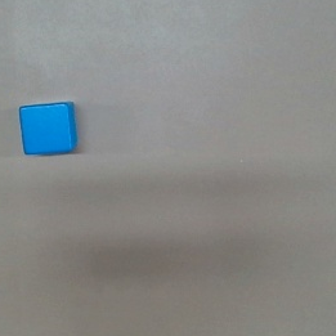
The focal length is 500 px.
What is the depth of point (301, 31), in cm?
53.1
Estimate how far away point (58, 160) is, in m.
0.56
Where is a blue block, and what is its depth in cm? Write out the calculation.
Pixel: (49, 129)
Edge pixels: (21, 132), (76, 126)
Apparent span = √((76 − 21)² + (132 − 126)²) = 55 px
Physical span ≈ 5.6 cm
Depth = focal length × physical span ÷ apparent span = 500 × 5.6 ÷ 55 = 50.9 cm
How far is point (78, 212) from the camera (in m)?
0.57
